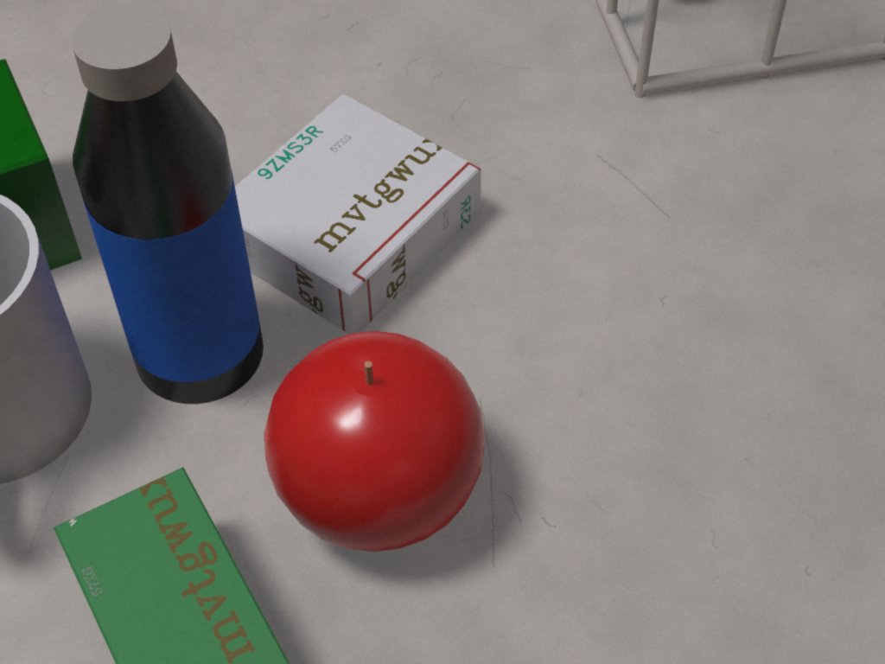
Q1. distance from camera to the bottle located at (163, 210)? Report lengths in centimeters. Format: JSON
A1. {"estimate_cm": 45.1}

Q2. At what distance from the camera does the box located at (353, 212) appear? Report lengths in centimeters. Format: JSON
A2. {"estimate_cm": 55.9}

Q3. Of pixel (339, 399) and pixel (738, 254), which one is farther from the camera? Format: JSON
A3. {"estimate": "pixel (738, 254)"}

